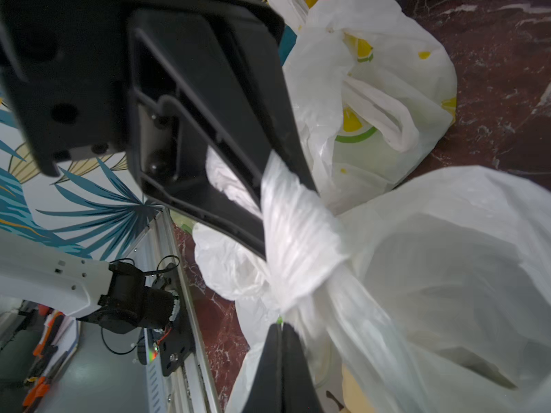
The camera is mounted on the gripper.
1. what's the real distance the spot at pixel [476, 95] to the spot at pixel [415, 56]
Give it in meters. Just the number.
0.129
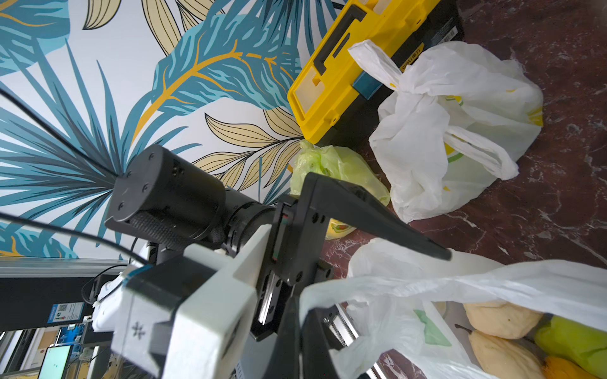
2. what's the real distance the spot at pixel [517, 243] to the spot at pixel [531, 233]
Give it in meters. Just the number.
0.021
